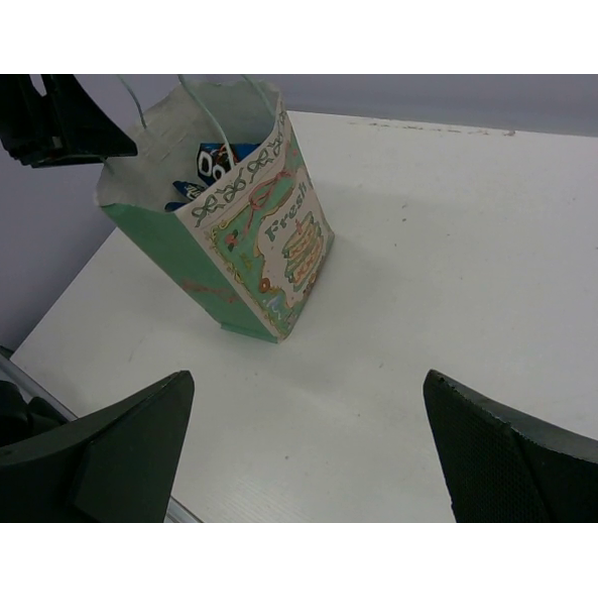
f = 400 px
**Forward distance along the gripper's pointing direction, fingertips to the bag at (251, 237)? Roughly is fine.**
26 centimetres

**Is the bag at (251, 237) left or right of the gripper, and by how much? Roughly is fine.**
Left 6 centimetres

